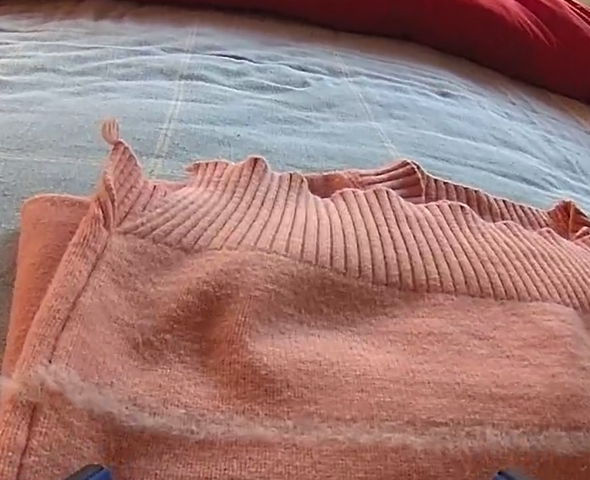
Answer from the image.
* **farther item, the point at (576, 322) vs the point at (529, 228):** The point at (529, 228).
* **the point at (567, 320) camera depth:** 23.6 cm.
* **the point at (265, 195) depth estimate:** 27.3 cm.
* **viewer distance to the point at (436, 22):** 72.1 cm.
